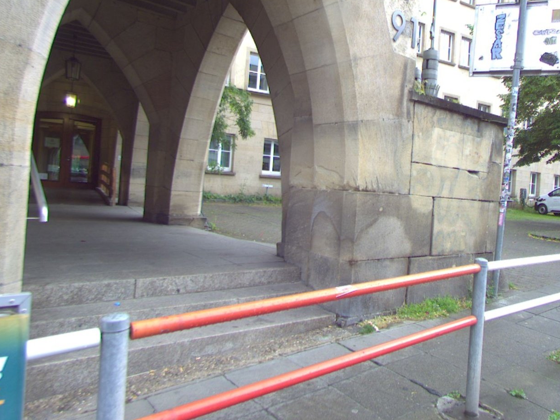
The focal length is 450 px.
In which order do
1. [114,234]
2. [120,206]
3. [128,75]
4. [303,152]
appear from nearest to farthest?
1. [303,152]
2. [114,234]
3. [128,75]
4. [120,206]

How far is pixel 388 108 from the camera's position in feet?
13.8

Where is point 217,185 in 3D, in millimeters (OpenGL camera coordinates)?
(-2796, 1101, -20938)

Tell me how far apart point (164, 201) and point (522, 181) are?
28756 mm

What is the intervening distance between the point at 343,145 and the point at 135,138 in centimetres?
873

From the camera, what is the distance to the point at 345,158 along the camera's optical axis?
13.4ft

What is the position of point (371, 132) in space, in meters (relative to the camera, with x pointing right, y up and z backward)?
(0.85, 0.69, -4.09)

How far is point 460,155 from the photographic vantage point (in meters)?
4.89

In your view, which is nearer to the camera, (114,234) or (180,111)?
(114,234)

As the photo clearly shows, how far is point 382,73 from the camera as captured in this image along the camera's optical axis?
4.12 meters

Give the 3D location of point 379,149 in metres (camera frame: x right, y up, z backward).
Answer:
(0.94, 0.55, -4.16)

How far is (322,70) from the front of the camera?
4137 mm

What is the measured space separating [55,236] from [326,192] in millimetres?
3382

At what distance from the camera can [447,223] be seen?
4.88 m

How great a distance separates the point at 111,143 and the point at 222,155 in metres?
6.48

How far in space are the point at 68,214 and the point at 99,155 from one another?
8.87 meters

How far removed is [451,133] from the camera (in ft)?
15.7

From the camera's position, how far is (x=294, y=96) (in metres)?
4.92

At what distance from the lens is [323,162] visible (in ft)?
14.2

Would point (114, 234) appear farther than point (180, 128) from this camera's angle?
No

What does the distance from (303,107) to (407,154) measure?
1191 millimetres

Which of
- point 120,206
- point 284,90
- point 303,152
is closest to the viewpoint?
point 303,152
